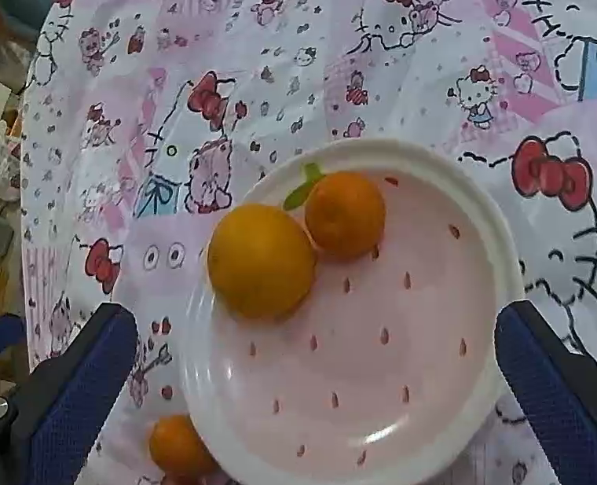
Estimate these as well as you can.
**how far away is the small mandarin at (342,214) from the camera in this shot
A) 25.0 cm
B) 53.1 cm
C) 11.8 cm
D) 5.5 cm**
A)

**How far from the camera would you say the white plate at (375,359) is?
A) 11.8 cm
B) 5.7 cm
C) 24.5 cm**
C)

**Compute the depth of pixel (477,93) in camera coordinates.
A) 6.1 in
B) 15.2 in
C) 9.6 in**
C)

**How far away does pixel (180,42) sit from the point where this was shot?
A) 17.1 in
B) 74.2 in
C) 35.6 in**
A)

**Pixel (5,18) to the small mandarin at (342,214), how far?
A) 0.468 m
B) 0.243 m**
A)

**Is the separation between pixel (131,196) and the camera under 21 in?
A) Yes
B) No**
A)

